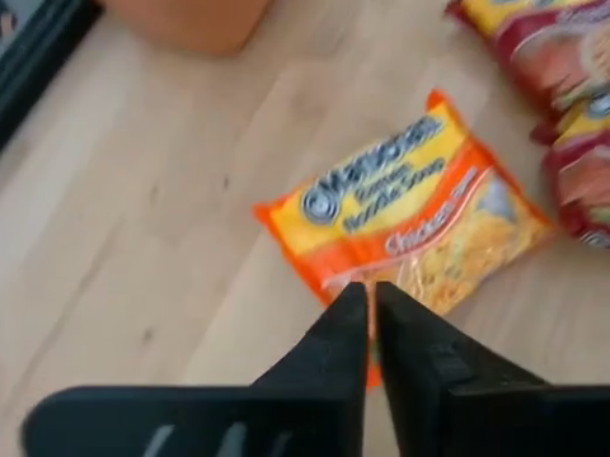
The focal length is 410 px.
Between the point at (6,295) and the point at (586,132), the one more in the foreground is the point at (586,132).
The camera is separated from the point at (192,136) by 29.9 centimetres.
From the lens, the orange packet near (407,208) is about 22.7 centimetres away.
